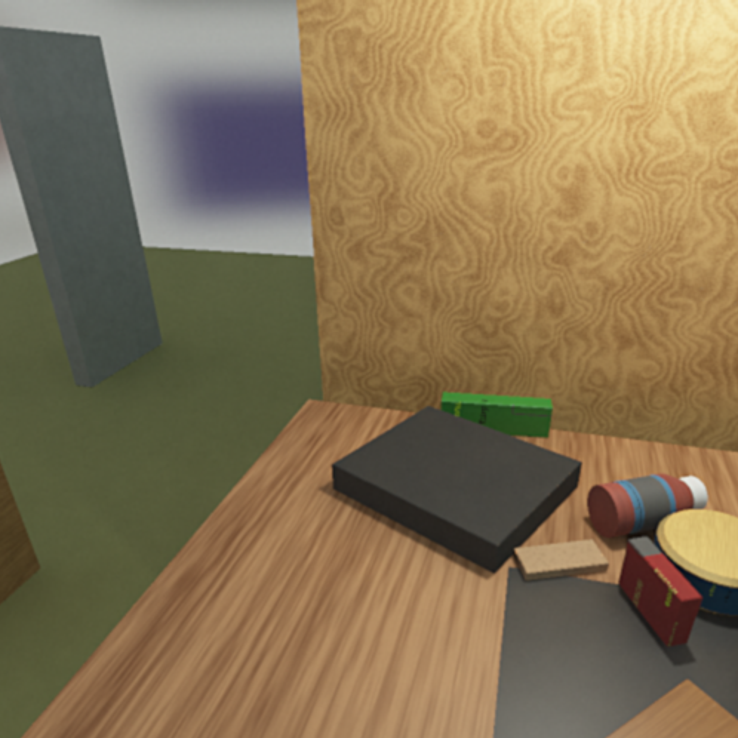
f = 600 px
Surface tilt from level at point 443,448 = 0°
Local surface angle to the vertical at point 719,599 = 0°
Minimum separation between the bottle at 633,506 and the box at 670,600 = 0.036 meters
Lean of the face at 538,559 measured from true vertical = 90°
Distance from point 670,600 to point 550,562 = 0.092 meters
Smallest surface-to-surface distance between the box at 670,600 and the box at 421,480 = 0.077 meters
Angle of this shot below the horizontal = 24°
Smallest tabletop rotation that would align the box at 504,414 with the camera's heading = 79°
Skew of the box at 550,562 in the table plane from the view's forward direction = 83°
